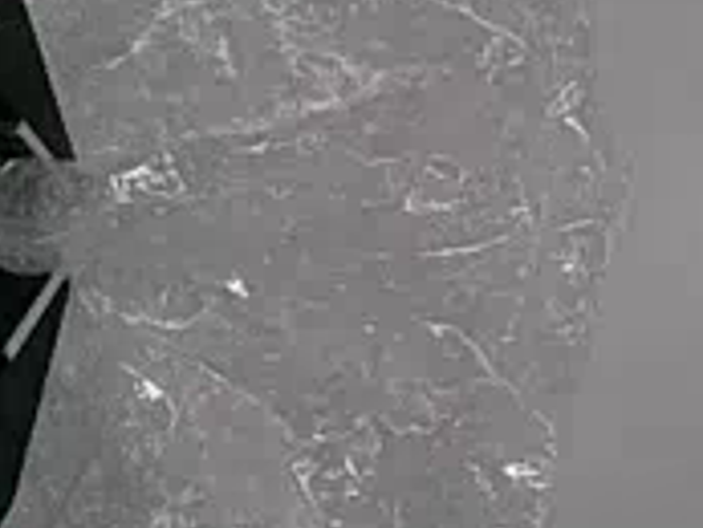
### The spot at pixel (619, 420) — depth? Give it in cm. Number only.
21.6

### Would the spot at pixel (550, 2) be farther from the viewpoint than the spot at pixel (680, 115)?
No.

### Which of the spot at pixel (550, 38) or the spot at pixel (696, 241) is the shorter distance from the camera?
spot at pixel (550, 38)

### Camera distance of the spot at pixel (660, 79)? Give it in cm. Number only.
22.5

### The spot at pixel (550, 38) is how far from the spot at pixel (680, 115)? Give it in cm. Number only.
5.8

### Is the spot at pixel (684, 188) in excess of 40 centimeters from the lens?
No.

